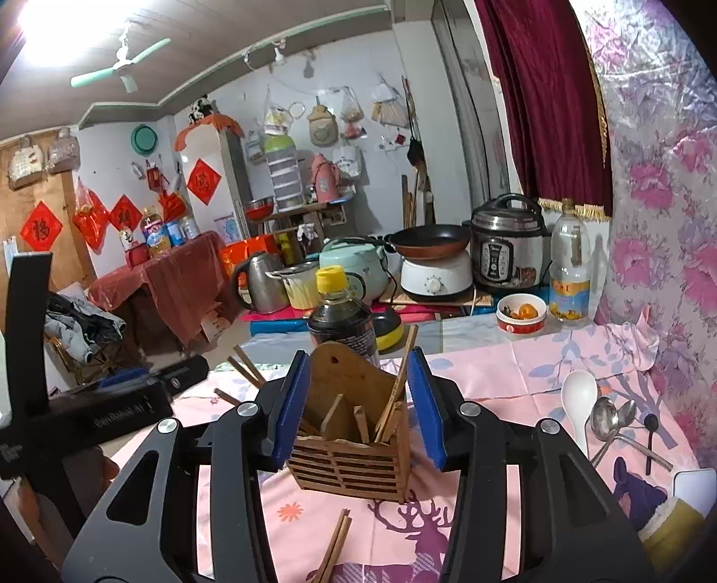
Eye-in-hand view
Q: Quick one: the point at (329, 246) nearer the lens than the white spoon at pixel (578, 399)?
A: no
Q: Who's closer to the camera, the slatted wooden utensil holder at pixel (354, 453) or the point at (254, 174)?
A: slatted wooden utensil holder at pixel (354, 453)
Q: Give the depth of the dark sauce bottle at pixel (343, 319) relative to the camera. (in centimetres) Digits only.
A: 29.5
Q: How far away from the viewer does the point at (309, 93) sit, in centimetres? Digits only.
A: 195.5
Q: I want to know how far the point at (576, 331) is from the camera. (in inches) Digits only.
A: 16.9
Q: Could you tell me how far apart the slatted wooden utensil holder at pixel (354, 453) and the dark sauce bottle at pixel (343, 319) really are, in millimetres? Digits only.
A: 147
